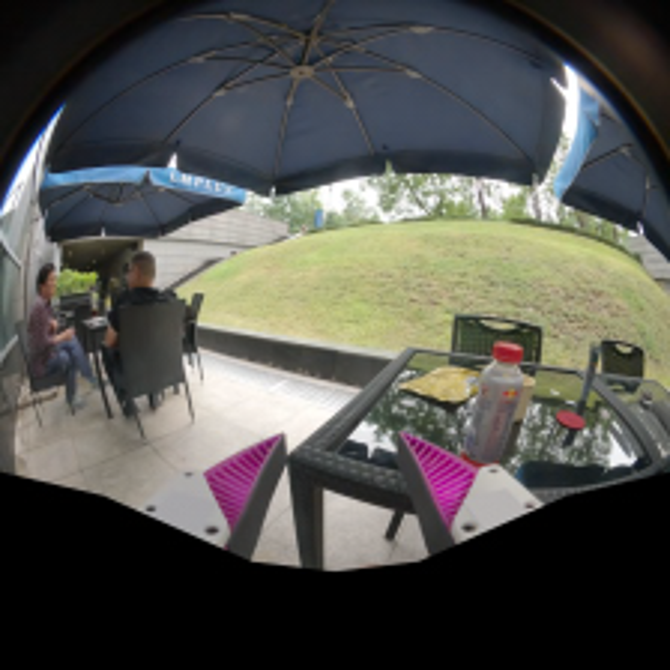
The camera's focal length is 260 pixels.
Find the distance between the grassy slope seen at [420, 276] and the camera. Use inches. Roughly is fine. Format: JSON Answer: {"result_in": 155}
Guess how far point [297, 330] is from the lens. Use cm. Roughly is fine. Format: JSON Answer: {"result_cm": 379}
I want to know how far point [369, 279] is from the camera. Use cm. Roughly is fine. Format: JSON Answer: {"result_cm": 425}
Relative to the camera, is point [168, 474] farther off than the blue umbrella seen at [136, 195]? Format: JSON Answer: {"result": false}
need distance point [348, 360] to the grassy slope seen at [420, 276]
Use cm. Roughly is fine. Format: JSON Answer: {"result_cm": 224}
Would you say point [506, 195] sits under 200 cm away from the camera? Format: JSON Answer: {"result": false}
